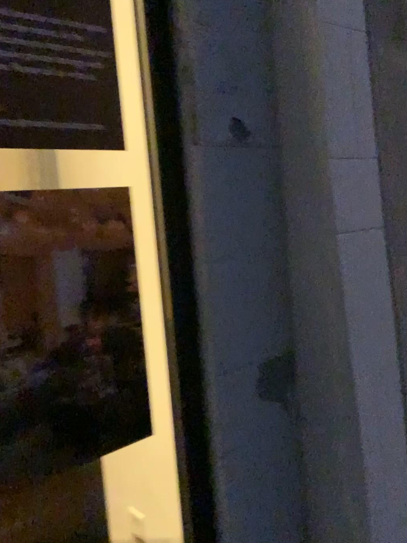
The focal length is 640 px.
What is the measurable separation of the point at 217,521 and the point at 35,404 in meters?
0.64

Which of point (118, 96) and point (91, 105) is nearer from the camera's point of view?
point (91, 105)

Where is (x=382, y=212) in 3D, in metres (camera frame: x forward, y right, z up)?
(1.94, 0.54, 0.18)

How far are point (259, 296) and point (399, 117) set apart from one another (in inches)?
31.8

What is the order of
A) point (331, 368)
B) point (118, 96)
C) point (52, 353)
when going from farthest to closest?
point (331, 368) > point (118, 96) > point (52, 353)

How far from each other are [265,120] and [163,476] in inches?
39.9

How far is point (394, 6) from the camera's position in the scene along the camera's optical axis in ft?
6.63

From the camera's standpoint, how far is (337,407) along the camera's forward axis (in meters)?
1.76

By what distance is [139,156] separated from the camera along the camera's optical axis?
5.04 feet

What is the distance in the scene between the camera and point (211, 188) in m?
1.62

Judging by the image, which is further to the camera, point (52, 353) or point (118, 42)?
point (118, 42)

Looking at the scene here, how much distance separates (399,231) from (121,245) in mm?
1008

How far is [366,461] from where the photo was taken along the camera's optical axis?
1825 mm

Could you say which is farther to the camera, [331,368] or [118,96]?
[331,368]

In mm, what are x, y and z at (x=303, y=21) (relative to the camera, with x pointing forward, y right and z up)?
(1681, 268, 664)

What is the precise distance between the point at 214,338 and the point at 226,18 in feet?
2.74

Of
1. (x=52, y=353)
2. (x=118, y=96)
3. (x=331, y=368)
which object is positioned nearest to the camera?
(x=52, y=353)

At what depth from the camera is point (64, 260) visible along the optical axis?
136 centimetres

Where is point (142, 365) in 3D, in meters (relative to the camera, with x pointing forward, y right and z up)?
(1.70, -0.16, -0.25)

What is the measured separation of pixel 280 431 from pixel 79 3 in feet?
4.09

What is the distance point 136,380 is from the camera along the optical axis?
1.59 metres

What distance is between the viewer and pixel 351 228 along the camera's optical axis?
1.79 m

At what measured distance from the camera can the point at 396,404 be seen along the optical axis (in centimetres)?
190
